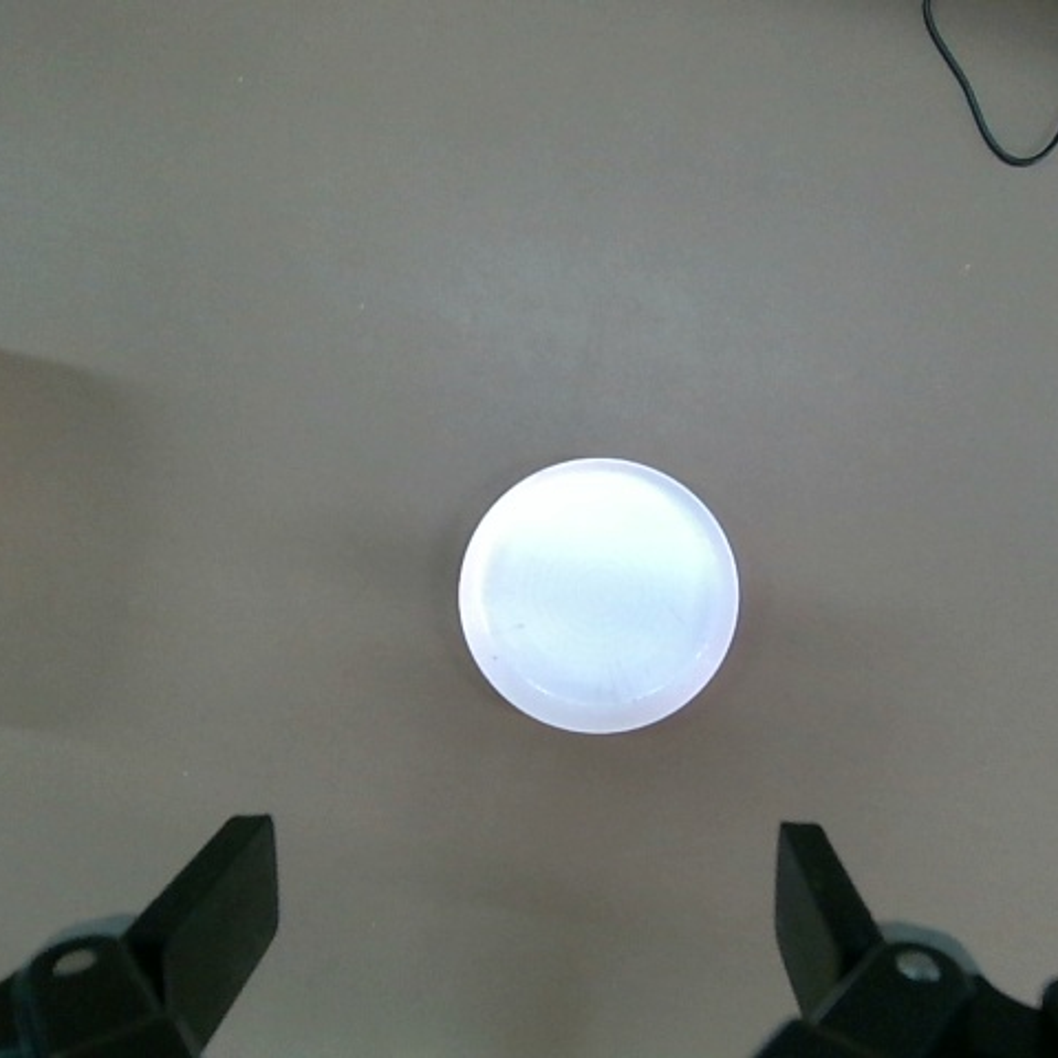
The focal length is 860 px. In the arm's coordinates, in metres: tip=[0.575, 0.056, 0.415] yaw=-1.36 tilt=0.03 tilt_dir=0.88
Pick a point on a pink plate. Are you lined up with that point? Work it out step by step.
Pink plate: pixel (598, 594)
Spot straight below the gripper: (581, 564)
Error right in the image ≈ 0.011 m
Error up in the image ≈ -0.020 m
Image right, in the arm's axes = (cos(yaw), sin(yaw)) = (cos(-1.36), sin(-1.36)) = (0.209, -0.978)
Image up, in the arm's axes = (-sin(yaw), cos(yaw)) = (0.978, 0.209)
Move = error right · image right + error up · image up = 0.011 · (0.209, -0.978) + (-0.020) · (0.978, 0.209) = (-0.017, -0.015) m
Goal = tip + move = (0.575, 0.056) + (-0.017, -0.015) = (0.558, 0.041) m
Distance to move = √((-0.017)² + (-0.015)²) = 0.023 m
Lined up (within 0.02 m)? 0.023 ≥ 0.02, so no
